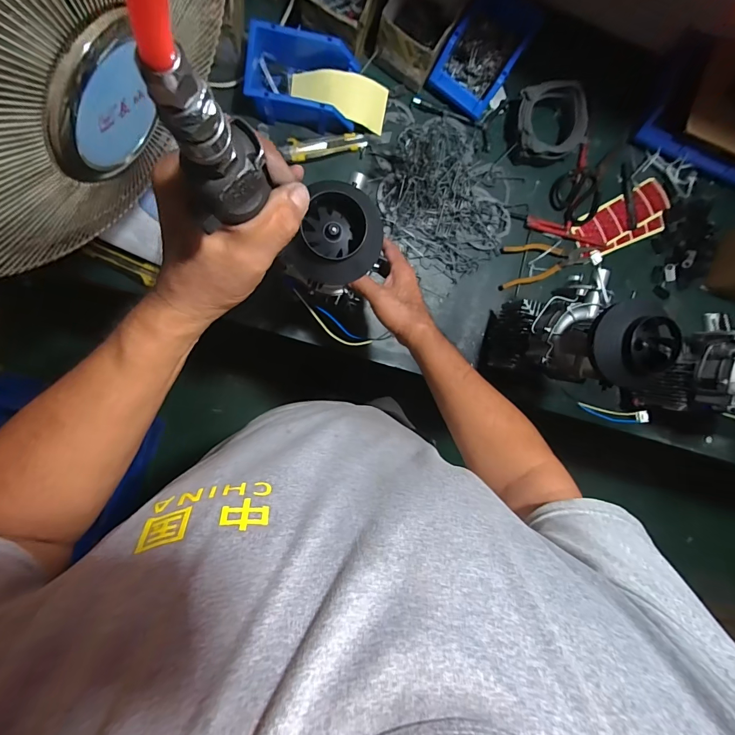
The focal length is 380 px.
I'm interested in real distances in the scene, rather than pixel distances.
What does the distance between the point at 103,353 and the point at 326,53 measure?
64.8cm

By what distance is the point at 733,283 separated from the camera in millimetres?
785

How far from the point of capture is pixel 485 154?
0.735 metres

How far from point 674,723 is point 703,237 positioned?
0.978 metres

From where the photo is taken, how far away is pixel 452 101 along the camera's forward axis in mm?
709

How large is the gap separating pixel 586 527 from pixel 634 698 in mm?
144

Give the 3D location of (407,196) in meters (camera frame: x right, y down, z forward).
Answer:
(0.074, -0.314, 0.689)

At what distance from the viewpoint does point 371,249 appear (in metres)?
0.411

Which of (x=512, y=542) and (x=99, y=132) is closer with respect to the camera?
(x=512, y=542)

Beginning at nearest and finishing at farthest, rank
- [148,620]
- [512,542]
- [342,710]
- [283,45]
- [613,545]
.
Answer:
[342,710], [148,620], [512,542], [613,545], [283,45]

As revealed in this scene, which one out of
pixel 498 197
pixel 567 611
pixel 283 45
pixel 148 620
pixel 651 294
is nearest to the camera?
pixel 148 620

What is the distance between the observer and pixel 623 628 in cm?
18.6

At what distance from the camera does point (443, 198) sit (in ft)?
2.310

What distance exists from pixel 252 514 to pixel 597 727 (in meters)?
0.176

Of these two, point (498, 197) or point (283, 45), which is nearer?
point (283, 45)

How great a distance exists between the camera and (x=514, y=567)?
19.7 centimetres

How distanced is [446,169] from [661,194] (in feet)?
1.617

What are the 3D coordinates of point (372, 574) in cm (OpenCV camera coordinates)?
(0.2, 9.9, 18.0)

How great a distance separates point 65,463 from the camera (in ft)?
0.849

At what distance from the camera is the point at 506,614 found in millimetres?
175

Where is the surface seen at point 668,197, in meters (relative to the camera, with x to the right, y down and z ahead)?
(0.644, -0.363, 0.804)

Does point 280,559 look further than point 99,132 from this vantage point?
No
